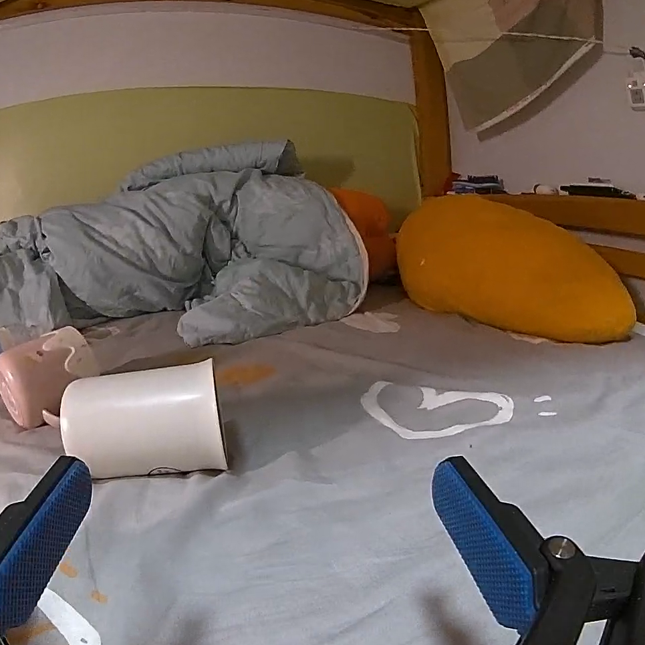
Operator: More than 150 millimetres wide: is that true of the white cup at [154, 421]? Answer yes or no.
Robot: no
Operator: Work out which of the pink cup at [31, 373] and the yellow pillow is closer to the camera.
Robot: the pink cup
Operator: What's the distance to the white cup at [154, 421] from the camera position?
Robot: ~255 millimetres
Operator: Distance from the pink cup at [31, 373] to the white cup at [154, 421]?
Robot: ~167 millimetres
